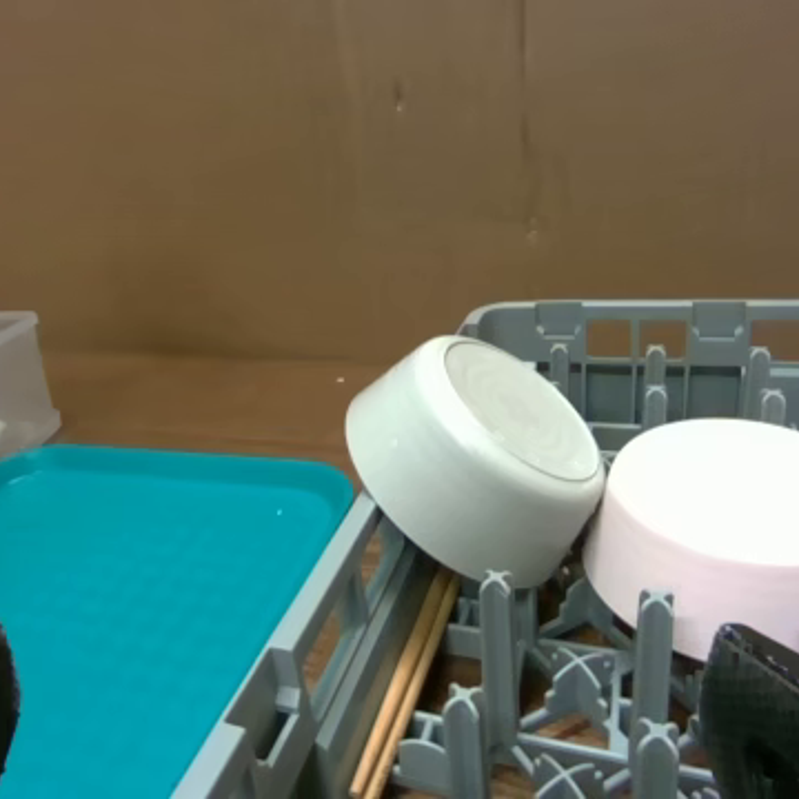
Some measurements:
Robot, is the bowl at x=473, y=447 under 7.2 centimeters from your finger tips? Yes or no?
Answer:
No.
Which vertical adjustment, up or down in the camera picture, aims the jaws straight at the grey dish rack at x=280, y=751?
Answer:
down
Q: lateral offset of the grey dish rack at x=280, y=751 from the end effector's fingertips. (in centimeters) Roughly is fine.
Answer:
2 to the left
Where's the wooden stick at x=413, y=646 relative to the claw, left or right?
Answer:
right
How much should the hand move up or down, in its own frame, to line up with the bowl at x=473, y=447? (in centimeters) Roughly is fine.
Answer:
6 down
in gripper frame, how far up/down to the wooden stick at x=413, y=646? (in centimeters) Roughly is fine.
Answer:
15 down
